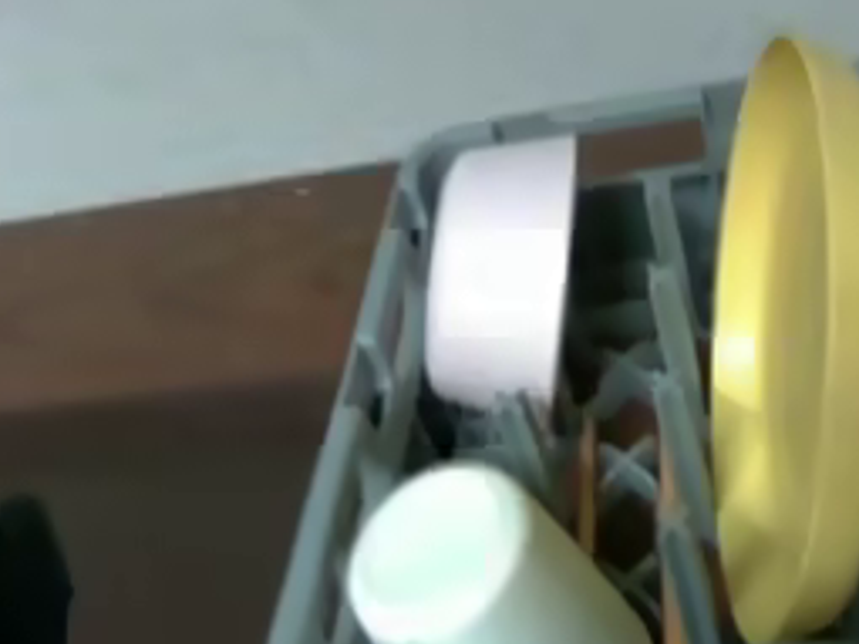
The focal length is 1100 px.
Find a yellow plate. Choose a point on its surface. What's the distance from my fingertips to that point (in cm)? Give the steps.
Where the fingertips would meet: pixel (580, 585), depth: about 9.5 cm
Yellow plate: pixel (783, 274), depth: about 39.1 cm
Ahead = object depth - fingertip depth = 39.1 - 9.5 = 29.6 cm
Right of the fingertips: about 7.2 cm
Down from the fingertips: about -0.2 cm
Distance = sqrt(ahead^2 + right^2 + down^2) = sqrt(29.6^2 + 7.2^2 + (-0.2)^2) = 30.5 cm
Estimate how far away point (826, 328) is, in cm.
25.1
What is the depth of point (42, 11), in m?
0.63
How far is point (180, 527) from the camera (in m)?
0.47
